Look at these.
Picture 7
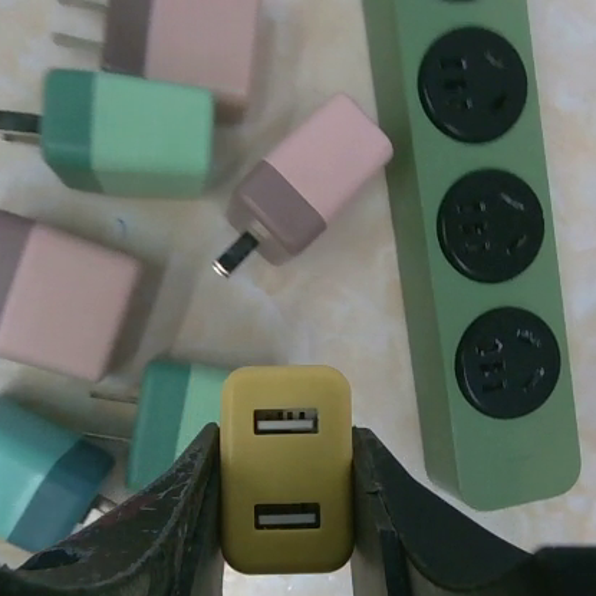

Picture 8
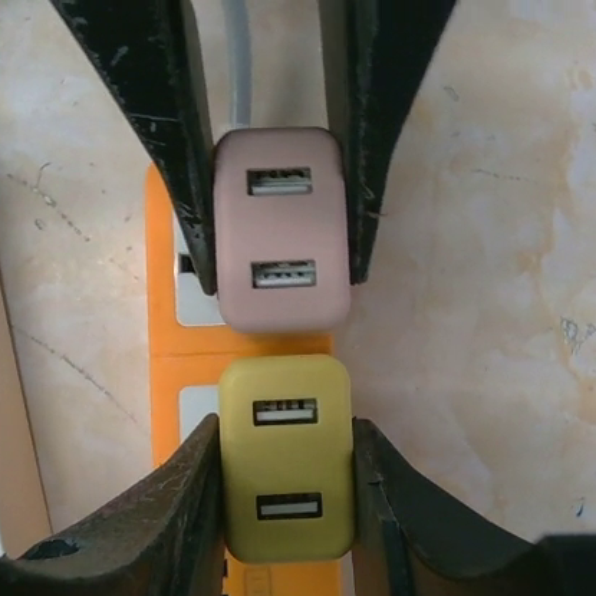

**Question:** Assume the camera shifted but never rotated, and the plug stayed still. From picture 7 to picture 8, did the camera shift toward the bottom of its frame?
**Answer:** Yes.

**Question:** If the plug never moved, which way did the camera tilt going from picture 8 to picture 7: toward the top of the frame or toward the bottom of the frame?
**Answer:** Toward the top of the frame.

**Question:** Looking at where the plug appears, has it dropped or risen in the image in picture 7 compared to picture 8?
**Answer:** Dropped.

